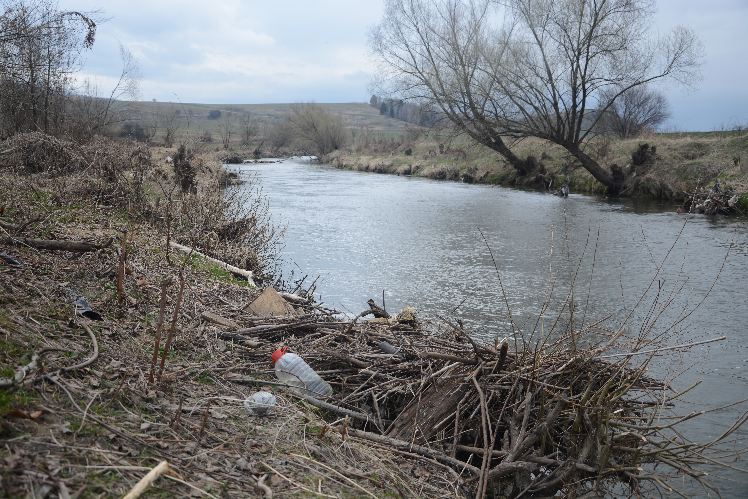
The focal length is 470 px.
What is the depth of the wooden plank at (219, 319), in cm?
445.3
